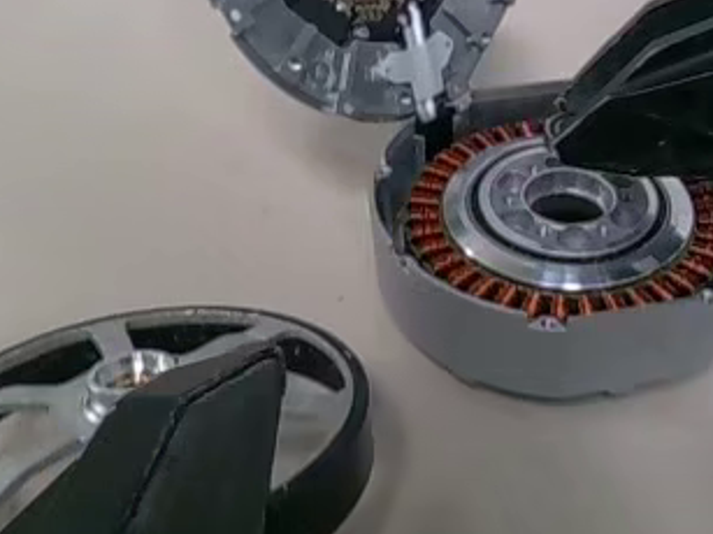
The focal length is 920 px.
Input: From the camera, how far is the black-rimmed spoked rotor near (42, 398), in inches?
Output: approx. 6.5 inches
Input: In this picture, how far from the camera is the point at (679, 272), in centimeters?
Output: approx. 18.4 centimeters
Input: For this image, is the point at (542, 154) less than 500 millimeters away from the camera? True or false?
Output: true
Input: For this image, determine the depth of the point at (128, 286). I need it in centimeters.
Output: approx. 21.4 centimeters
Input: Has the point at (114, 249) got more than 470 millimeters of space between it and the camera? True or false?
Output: false
